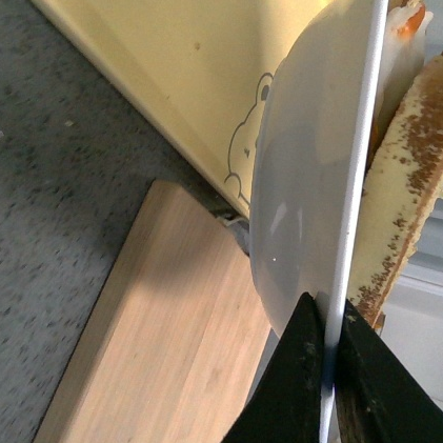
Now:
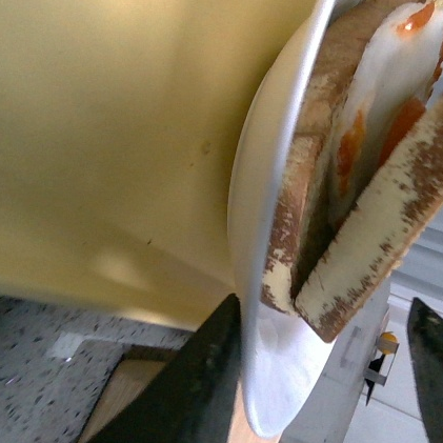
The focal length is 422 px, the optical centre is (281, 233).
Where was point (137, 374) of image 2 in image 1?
[164, 187]
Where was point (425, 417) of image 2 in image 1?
on the gripper
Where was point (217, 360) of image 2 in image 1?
on the gripper
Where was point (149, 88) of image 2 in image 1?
out of view
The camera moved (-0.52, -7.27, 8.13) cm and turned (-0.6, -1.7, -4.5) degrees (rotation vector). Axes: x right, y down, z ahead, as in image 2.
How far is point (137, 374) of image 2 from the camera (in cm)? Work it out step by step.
Same point in image 1: (164, 187)
Lens distortion: small
With the camera's turn undone = (164, 187) rotated by (0.6, 1.7, 4.5) degrees = (181, 174)
Disparity in y = 174 - 374 = -200 px
Pixels from centre = 174 - 233 = -59 px
Depth = (focal length × move down - pixels from centre × move ahead) / disparity = (422 × (-7.27) - (-59) × 8.13) / (-200) = (-3067.94 - (-479.67)) / (-200) = -2588.27 / (-200) = 12.9 cm
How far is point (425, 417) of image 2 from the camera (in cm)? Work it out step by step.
Same point in image 1: it moves with the camera, so can't triangulate
Estimated depth ≈ 9.0 cm
